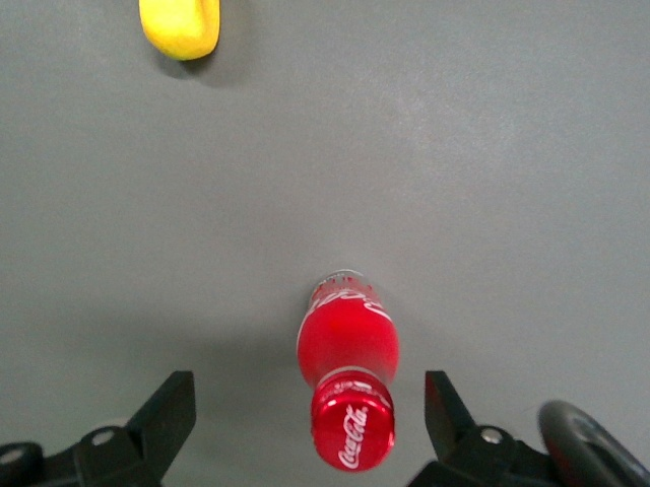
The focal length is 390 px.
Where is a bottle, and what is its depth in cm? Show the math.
Position in the image: (348, 344)
Edge pixels: (301, 370), (395, 370)
Apparent size = 395 - 301 = 94 px
Real size: about 4.1 cm
Depth = focal length * real size / apparent size = 390 * 4.1 / 94 = 17.0 cm
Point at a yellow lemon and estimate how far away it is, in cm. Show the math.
Position in the image: (181, 27)
Edge pixels: (143, 30), (218, 30)
Apparent size = 218 - 143 = 75 px
Real size: about 4.9 cm
Depth = focal length * real size / apparent size = 390 * 4.9 / 75 = 25.5 cm
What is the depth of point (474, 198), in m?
0.298
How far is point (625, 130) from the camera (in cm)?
29.4
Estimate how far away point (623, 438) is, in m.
0.312
